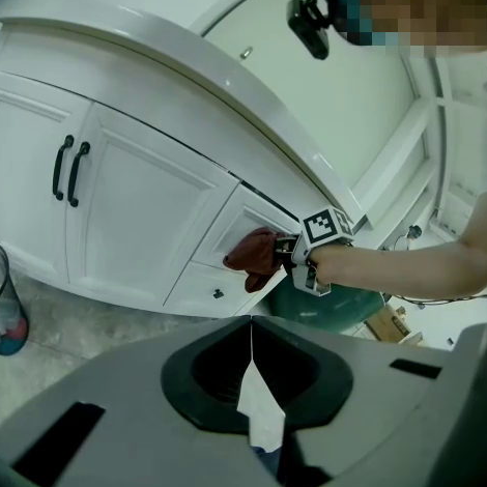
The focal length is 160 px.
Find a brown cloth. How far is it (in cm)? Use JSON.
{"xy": [252, 255], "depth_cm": 36.6}
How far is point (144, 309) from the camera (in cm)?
41.5
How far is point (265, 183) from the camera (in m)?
0.30
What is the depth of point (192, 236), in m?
0.32
